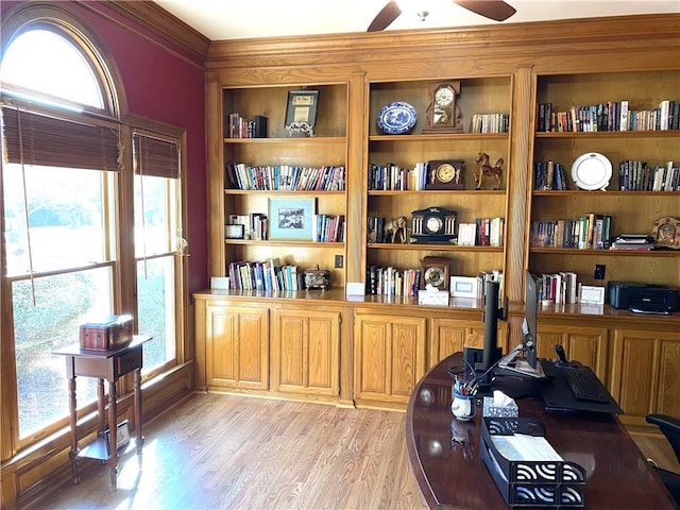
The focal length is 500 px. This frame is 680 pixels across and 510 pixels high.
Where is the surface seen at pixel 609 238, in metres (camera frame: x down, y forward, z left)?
(-0.12, 3.71, -2.01)

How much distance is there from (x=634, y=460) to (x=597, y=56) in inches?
116

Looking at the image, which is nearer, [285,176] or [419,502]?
[419,502]

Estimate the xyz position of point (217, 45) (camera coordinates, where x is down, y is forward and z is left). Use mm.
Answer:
(-1666, 3955, 974)

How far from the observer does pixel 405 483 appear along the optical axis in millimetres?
2754

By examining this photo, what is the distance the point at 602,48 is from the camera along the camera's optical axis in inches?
137

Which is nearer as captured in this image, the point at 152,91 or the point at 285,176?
the point at 152,91

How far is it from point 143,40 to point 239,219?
5.15 ft

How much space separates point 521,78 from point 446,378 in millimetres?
2453

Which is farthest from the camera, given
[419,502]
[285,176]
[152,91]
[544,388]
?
[285,176]

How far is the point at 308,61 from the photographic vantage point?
3930 millimetres

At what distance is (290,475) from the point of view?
282 cm

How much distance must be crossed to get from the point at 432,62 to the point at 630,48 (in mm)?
1345

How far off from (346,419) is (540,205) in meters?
2.21

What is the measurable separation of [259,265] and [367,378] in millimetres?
1290

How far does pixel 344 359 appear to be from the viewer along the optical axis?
3.83 meters

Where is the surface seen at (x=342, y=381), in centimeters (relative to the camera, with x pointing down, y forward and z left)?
(98, 385, -2)

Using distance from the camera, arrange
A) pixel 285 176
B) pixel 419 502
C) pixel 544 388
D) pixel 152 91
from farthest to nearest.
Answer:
pixel 285 176 > pixel 152 91 > pixel 419 502 > pixel 544 388

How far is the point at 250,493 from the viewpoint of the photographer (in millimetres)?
2637

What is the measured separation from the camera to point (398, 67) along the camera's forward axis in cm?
379

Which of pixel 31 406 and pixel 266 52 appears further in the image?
pixel 266 52

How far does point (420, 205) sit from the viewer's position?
4.12m

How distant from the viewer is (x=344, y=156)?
4.20m
